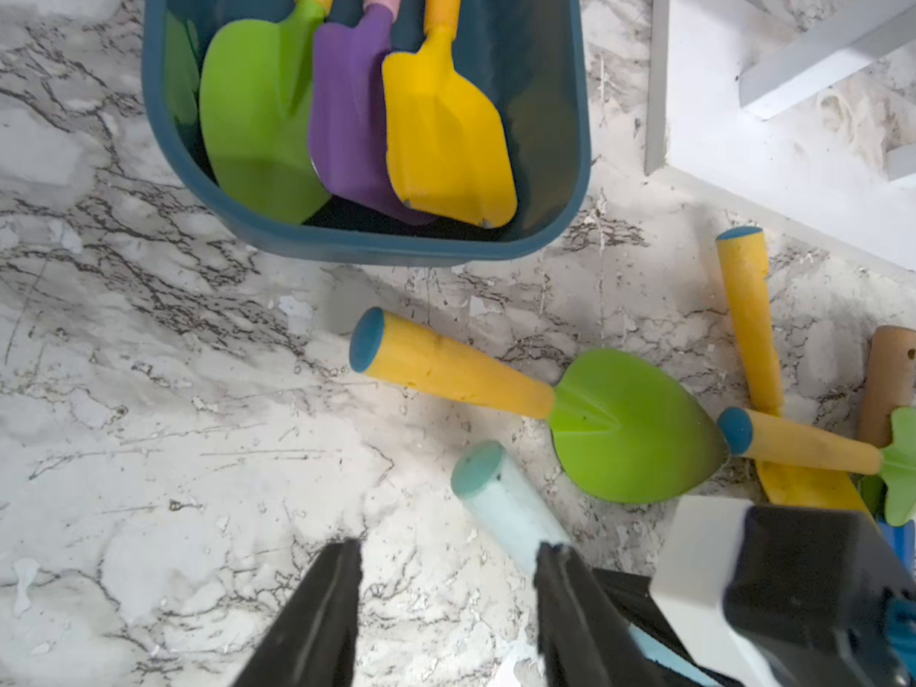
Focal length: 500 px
Operator: distance left right from fingers to the yellow handle at pixel (463, 372)? (Unit: centimetres) Leave out the unit. Positive means right.
Robot: 0.7
Operator: How far forward must the end effector still travel before its fingertips come level with the yellow handle at pixel (463, 372)? (Unit: centimetres) Leave out the unit.
Robot: 11.2
